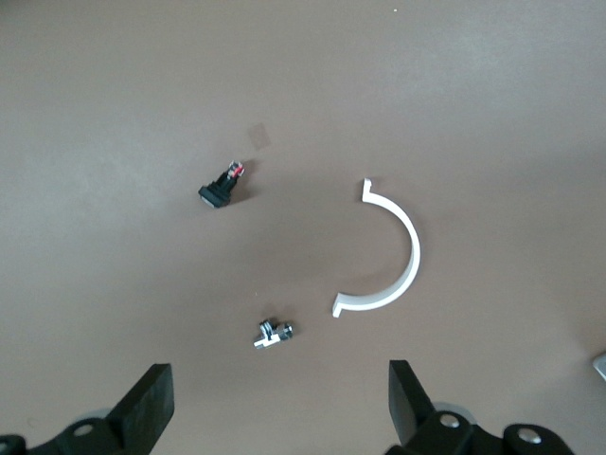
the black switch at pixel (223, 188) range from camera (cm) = 46.5
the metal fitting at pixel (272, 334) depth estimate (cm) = 53.6
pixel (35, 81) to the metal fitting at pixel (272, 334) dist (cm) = 47.2
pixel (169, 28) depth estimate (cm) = 44.7
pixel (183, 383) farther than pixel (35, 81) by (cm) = 11.3
